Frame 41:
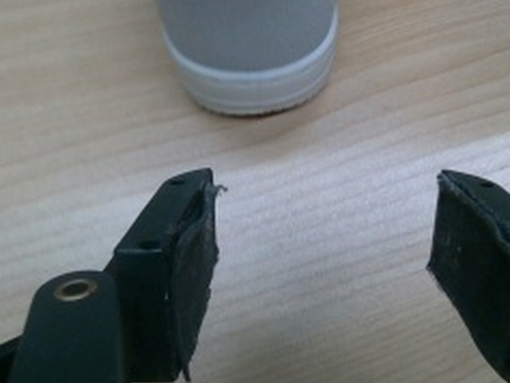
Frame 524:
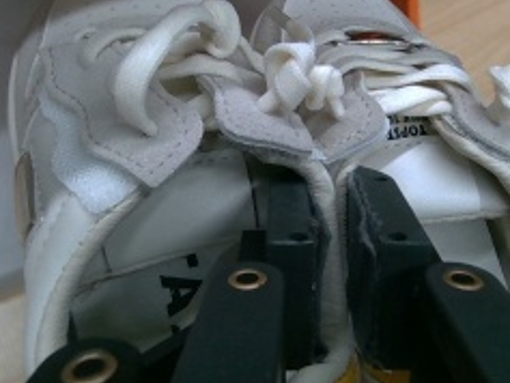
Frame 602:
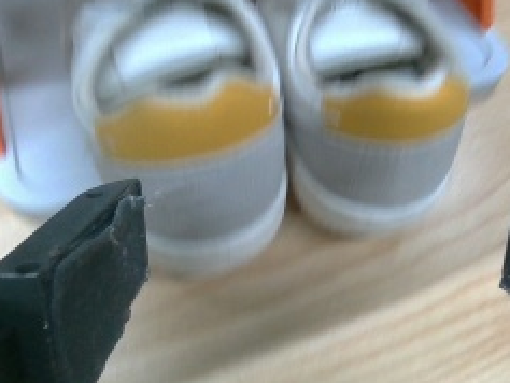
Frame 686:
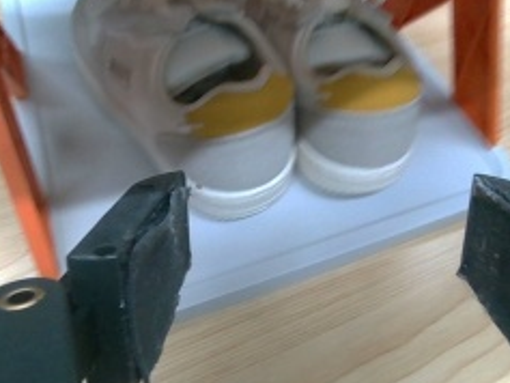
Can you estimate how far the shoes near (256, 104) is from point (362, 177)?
About 2.6 inches.
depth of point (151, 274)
About 3.1 inches.
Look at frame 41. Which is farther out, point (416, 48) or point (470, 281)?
Point (416, 48).
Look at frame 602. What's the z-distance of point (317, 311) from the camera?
About 6.8 inches.
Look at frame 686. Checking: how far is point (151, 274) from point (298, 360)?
About 5.3 inches.
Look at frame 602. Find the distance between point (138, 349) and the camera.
About 6.5 inches.
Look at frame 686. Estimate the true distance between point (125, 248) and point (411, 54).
About 11.1 inches.
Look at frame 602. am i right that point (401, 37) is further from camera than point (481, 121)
No.
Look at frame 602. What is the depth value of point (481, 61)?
About 8.8 inches.
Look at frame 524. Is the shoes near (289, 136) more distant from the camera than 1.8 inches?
Yes.
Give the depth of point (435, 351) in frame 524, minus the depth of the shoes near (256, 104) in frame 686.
-4.4 inches.
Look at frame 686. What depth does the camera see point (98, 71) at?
About 9.0 inches.
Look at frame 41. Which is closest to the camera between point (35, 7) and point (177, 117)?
Point (177, 117).
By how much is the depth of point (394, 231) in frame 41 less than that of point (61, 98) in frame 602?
2.5 inches.
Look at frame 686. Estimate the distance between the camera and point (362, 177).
About 8.5 inches.
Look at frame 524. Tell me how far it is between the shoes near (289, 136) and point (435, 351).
About 1.9 inches.
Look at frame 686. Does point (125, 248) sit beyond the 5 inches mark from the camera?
No.
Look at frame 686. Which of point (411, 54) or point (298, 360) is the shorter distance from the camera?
Point (298, 360).
